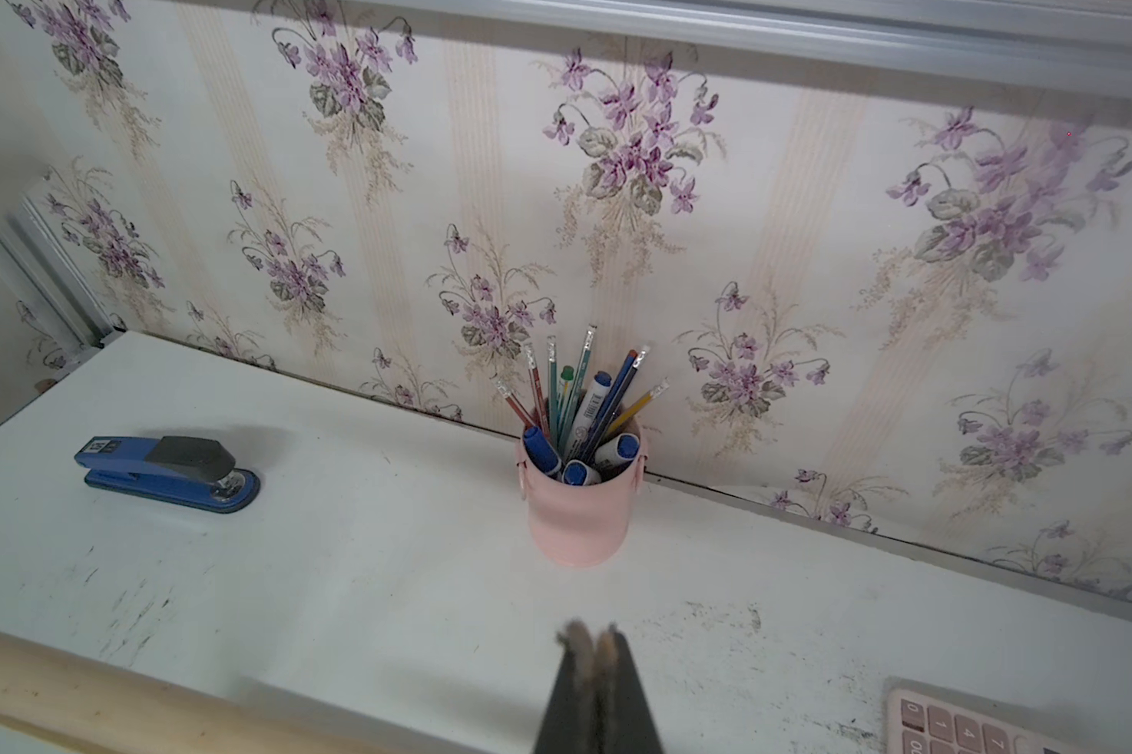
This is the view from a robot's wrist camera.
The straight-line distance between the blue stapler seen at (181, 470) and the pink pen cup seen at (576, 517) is 34.4 centimeters.
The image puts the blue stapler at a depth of 44.3 centimeters.
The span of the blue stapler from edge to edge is 6.1 centimeters.
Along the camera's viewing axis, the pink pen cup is 39.8 centimeters out.
